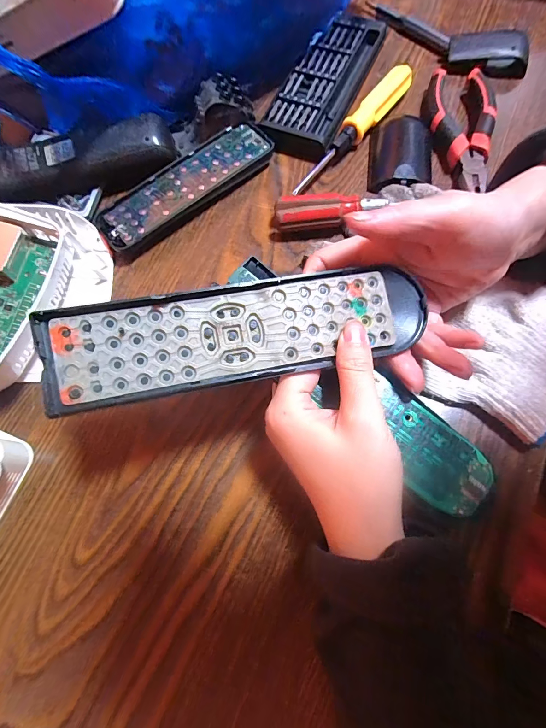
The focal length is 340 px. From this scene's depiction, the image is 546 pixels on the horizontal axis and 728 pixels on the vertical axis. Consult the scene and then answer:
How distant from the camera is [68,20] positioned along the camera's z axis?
0.256m

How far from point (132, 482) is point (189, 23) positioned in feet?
1.139

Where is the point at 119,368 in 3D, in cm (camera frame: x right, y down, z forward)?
(-7.3, 0.3, 16.1)

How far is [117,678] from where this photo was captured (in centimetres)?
17.9

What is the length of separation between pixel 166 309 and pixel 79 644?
0.653 ft

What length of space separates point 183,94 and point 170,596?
386 mm

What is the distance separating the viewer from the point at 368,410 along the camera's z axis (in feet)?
0.518

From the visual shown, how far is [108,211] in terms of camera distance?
0.275 m

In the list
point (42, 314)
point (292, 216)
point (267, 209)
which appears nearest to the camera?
point (42, 314)

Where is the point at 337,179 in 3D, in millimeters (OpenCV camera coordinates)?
(53, -152, 297)

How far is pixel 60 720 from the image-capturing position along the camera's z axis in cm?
17.1

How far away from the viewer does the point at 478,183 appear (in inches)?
10.87

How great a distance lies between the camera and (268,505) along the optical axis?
0.687 feet

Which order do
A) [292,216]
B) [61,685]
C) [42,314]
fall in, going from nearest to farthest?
[42,314] → [61,685] → [292,216]

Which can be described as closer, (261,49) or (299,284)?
(299,284)

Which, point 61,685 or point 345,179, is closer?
point 61,685

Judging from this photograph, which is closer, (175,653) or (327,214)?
(175,653)

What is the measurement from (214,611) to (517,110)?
454 mm

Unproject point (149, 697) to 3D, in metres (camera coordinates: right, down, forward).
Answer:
(-0.069, 0.186, 0.175)

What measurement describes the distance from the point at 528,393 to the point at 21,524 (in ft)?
1.088

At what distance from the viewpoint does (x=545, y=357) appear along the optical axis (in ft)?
0.727

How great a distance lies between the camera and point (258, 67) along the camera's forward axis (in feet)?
1.065

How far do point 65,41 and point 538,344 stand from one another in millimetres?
403
